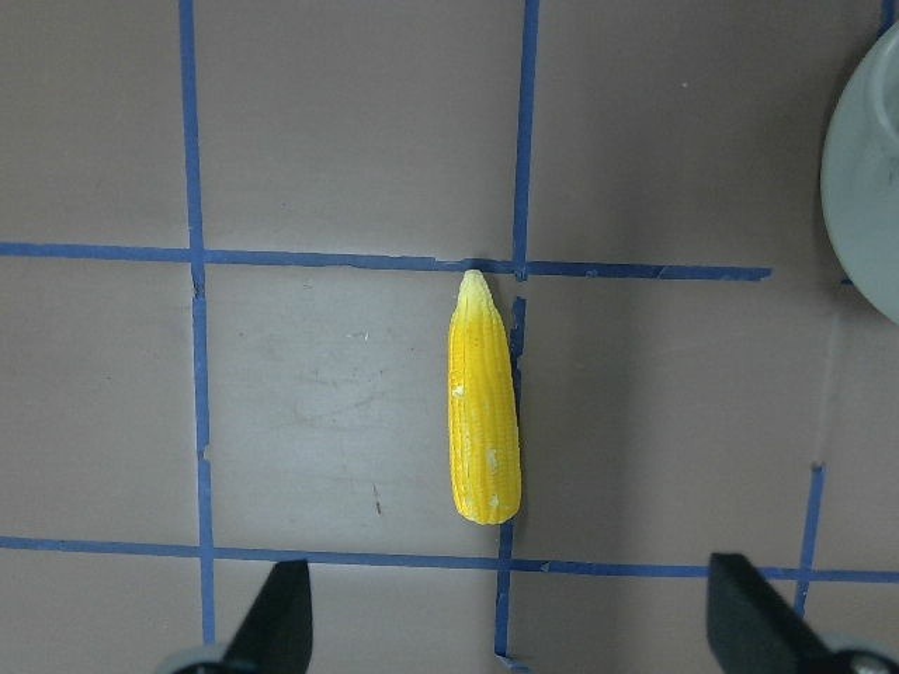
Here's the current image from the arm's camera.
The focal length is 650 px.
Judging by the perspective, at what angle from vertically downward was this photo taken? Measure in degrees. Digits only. 11
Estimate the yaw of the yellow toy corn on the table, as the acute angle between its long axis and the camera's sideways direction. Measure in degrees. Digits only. 87
